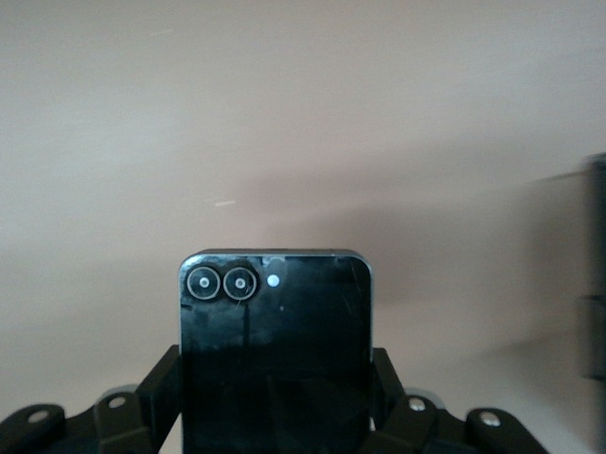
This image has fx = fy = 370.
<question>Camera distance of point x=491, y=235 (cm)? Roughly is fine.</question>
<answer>33 centimetres</answer>
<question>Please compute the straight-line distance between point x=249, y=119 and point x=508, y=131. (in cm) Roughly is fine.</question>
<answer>22 centimetres</answer>
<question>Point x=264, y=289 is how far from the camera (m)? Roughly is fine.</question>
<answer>0.14 metres</answer>
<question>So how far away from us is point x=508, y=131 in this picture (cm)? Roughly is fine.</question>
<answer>32 centimetres</answer>
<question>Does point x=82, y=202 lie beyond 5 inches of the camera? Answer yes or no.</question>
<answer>Yes</answer>
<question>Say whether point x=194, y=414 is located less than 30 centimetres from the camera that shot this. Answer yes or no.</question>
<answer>Yes</answer>
